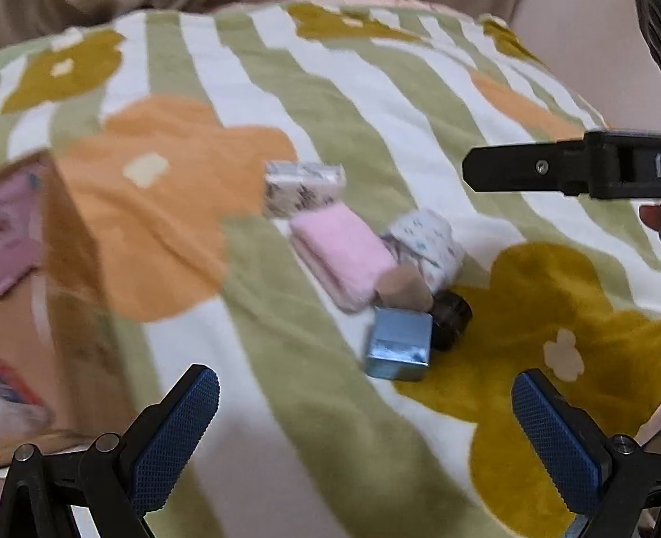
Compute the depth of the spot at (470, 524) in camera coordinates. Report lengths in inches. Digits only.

6.3

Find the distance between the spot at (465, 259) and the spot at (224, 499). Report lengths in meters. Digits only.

0.273

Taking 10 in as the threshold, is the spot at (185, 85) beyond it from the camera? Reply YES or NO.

YES

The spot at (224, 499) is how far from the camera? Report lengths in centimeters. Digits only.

17.1

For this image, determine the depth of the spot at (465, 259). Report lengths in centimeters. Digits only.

30.2

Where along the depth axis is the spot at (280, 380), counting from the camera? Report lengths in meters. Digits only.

0.220

